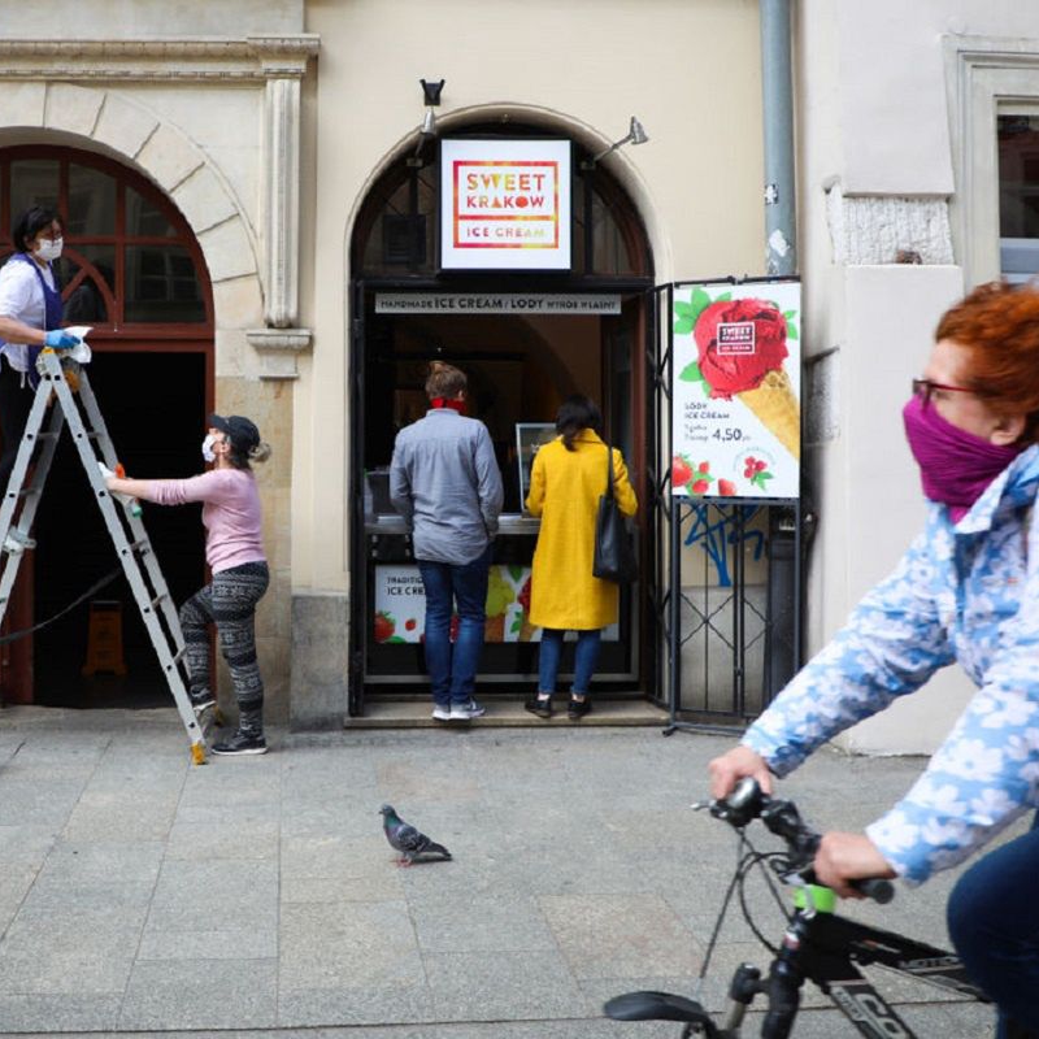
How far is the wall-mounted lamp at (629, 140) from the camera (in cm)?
839.5
